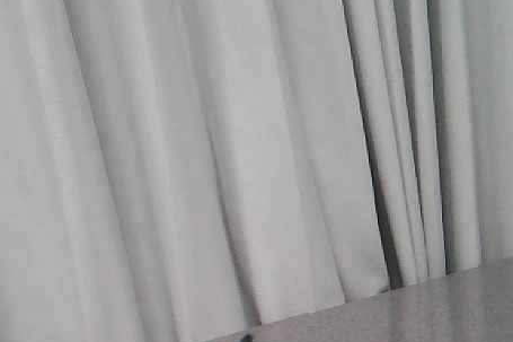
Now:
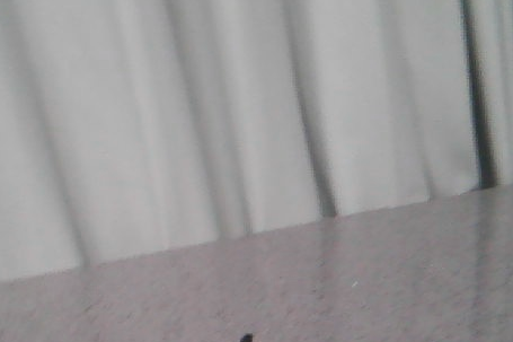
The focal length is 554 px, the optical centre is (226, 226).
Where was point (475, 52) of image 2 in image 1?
[372, 168]
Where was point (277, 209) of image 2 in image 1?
[205, 323]
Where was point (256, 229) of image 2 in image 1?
out of view
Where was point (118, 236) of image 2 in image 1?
out of view
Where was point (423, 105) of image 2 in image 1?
[332, 216]
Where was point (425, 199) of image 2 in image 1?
[341, 302]
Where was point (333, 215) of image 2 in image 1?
[258, 324]
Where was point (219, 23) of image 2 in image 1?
[139, 156]
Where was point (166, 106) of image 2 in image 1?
[90, 235]
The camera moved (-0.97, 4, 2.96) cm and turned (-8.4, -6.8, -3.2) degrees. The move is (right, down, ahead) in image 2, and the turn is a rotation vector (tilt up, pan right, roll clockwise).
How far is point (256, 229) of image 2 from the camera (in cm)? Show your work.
In image 1: out of view, so can't triangulate
Estimated depth ≈ 66.6 cm
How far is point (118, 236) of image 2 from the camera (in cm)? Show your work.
In image 1: out of view, so can't triangulate
Estimated depth ≈ 63.5 cm
